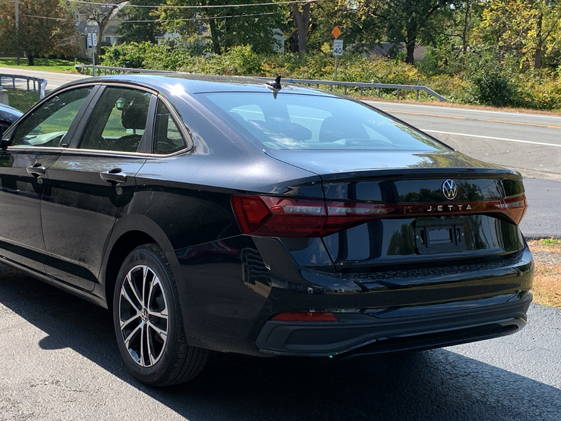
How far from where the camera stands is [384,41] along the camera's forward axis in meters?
74.5

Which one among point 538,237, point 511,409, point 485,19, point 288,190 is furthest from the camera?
point 485,19

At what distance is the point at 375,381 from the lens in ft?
15.5

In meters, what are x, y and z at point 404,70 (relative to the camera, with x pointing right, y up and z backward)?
(6.74, 7.62, -44.98)

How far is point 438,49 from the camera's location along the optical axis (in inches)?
2609

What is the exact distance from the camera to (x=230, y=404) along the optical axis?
4.28 meters

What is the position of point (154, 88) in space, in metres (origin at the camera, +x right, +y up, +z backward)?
(-0.75, 0.72, -4.84)

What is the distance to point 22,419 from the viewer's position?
3.94 metres

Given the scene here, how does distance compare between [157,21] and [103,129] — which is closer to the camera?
[103,129]

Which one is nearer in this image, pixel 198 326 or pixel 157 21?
pixel 198 326

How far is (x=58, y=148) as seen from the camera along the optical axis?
5282 millimetres

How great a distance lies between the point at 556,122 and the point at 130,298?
2517 centimetres

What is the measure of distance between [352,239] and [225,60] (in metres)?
50.1

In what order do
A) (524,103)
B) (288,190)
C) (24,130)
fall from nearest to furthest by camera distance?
(288,190) → (24,130) → (524,103)

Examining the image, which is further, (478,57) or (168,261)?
(478,57)

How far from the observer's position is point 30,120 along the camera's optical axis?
19.2 ft

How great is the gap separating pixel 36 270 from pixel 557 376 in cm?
339

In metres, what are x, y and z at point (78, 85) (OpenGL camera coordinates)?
(-1.35, 0.84, -5.47)

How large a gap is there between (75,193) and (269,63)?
161 ft

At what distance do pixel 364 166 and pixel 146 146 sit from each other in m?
1.37

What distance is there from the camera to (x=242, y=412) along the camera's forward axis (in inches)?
165

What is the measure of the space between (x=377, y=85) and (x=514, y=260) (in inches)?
1404

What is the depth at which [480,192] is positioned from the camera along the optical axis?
4.15 metres
